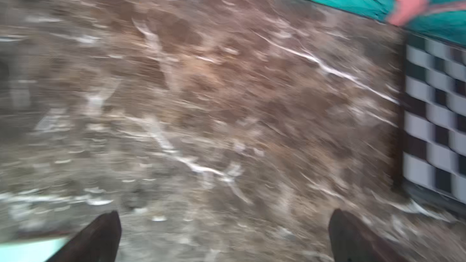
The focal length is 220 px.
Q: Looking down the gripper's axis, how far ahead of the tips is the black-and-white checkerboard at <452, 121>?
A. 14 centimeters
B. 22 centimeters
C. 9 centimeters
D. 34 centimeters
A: B
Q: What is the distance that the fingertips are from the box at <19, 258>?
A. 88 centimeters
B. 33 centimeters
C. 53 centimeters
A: B
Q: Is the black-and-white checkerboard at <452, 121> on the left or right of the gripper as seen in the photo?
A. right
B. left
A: A
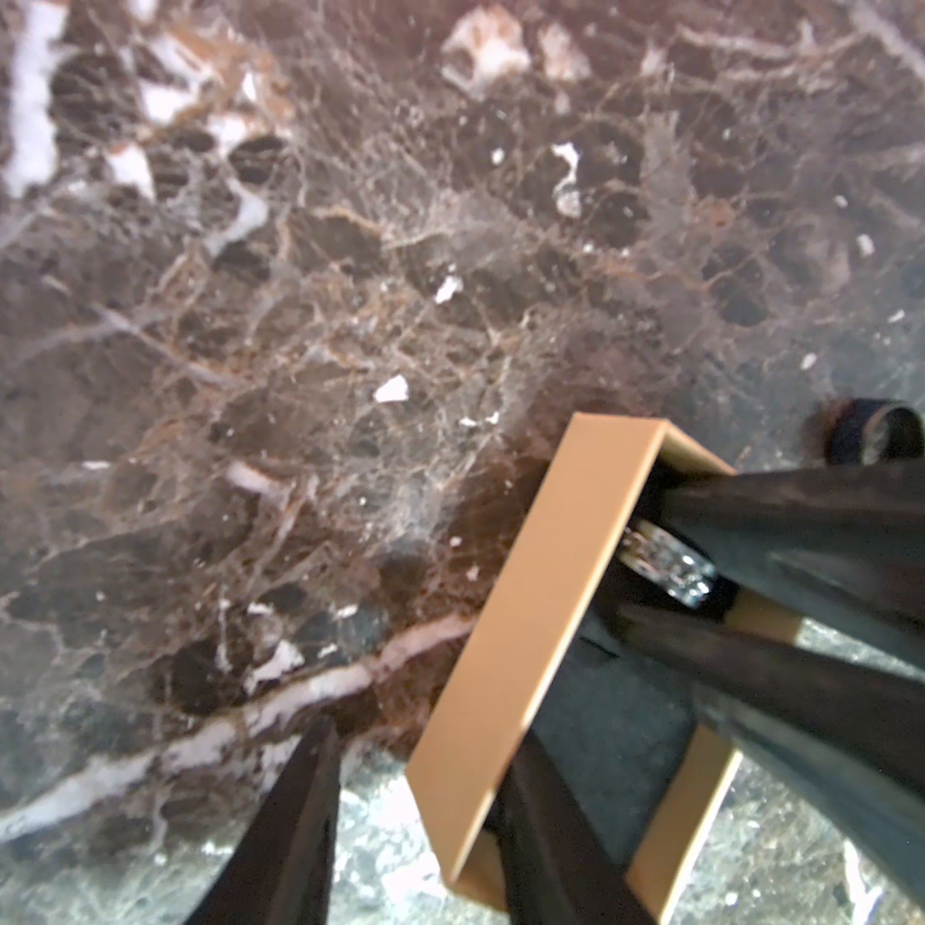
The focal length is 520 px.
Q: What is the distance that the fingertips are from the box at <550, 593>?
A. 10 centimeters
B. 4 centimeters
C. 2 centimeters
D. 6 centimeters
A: B
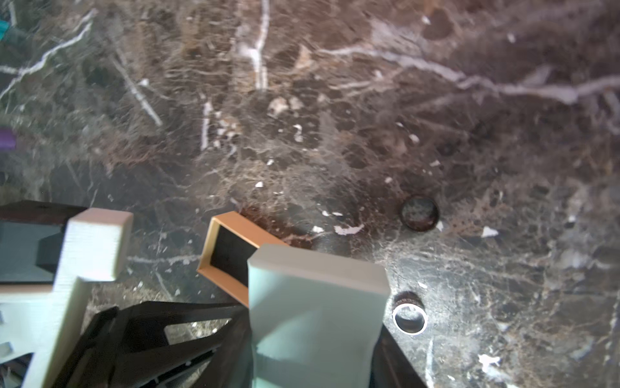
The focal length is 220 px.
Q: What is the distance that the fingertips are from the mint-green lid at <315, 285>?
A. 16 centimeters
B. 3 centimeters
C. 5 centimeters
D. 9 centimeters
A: B
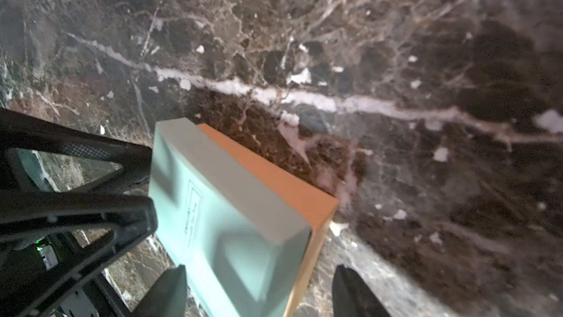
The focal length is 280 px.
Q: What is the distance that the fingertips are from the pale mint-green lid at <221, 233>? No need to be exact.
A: 2 centimeters.
